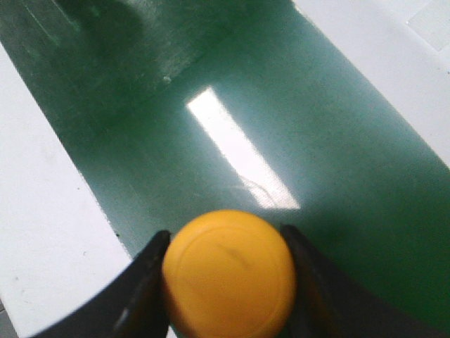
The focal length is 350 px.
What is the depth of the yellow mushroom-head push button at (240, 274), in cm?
9.1
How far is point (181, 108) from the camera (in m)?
0.186
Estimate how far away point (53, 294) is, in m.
0.252
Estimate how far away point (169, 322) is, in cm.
9.7
